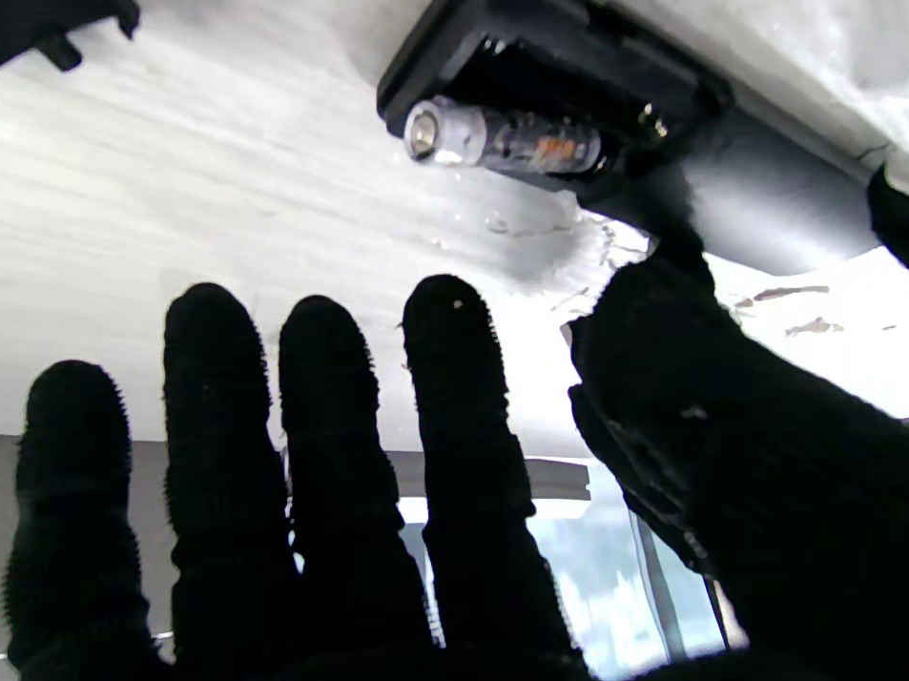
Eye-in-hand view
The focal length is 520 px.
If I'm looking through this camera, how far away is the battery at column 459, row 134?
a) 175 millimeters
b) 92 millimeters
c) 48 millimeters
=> b
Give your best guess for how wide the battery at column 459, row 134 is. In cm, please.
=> 1.0 centimeters.
